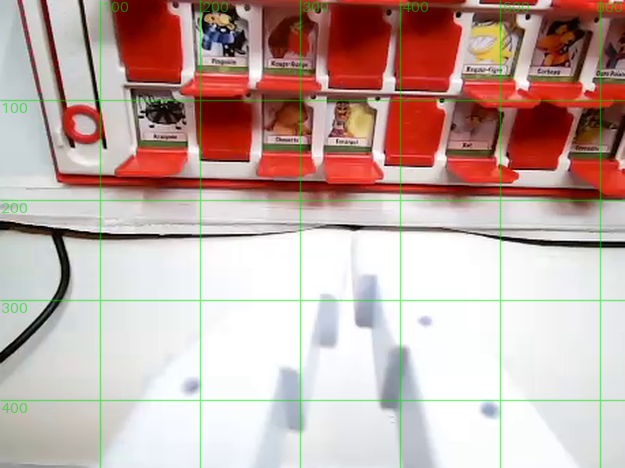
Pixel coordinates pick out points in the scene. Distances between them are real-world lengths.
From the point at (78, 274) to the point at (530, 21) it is 0.257 m.
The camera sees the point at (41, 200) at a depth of 0.246 m.
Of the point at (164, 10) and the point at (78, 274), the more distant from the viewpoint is the point at (78, 274).
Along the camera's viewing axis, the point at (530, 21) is 0.216 m out.
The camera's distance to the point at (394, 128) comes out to 0.237 m.
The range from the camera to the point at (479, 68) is 0.231 m.
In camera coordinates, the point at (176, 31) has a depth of 0.208 m.
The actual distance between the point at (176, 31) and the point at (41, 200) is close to 0.117 m.
